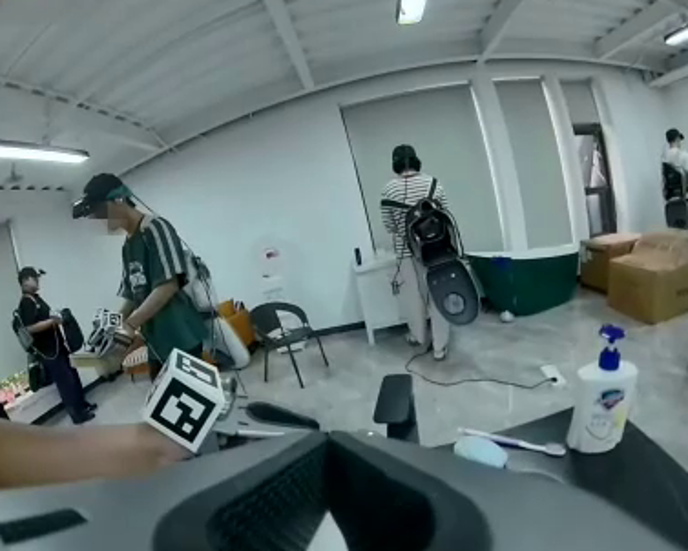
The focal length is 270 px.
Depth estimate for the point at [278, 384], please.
I'd say 2.22 metres.
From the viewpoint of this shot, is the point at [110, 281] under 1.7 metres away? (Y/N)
N.
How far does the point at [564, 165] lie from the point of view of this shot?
2.76 metres or so.
